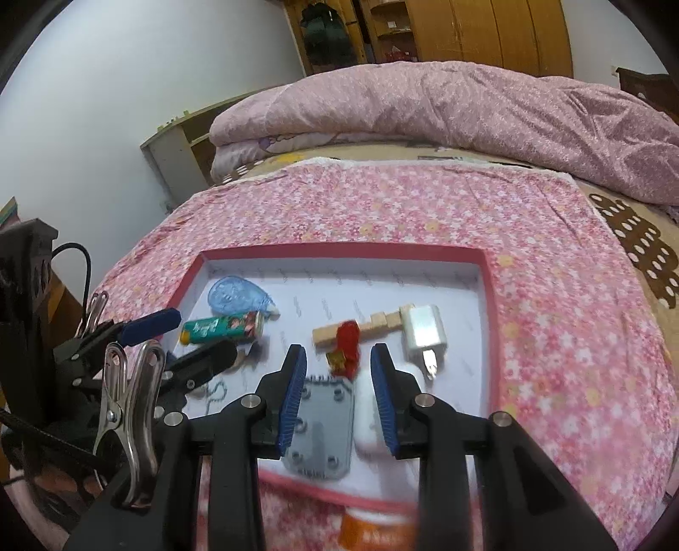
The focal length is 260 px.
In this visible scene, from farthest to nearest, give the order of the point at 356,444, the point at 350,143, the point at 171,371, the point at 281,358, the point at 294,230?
the point at 350,143 > the point at 294,230 > the point at 281,358 > the point at 356,444 > the point at 171,371

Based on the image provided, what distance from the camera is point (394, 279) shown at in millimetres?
211

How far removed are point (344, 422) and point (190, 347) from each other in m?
0.154

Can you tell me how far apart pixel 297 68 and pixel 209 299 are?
3.429m

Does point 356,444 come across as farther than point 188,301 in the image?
No

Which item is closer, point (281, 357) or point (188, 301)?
point (281, 357)

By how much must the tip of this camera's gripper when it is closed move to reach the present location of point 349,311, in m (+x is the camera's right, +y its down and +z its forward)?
(0.006, -0.016, 0.075)

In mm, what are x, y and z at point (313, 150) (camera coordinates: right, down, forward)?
(-70, -352, 615)

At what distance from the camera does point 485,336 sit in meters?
0.156

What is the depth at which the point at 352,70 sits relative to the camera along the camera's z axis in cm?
55.4

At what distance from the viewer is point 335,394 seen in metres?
0.164

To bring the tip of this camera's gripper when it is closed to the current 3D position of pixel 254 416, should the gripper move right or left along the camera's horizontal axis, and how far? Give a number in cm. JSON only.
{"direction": "left", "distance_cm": 2.8}

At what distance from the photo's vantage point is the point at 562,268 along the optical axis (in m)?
0.184

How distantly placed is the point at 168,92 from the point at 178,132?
0.557m

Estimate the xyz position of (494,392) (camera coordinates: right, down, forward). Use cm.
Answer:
(8.7, 6.1, 11.9)

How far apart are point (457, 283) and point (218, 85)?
2.273m

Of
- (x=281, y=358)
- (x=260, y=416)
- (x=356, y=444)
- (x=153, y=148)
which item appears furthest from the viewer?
(x=153, y=148)

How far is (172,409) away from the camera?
8.7 cm

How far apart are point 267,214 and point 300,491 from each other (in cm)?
33.6

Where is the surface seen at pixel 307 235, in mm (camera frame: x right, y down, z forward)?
(-36, -56, 290)

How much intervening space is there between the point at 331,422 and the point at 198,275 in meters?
0.209

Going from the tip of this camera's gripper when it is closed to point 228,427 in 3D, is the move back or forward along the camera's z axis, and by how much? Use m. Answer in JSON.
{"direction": "back", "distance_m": 0.065}

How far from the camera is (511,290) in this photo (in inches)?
6.77

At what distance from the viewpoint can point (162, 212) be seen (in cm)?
132.9

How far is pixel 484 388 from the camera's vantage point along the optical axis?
0.139 meters

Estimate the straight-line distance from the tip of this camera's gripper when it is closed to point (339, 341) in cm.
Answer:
4.4

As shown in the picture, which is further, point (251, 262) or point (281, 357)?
point (251, 262)
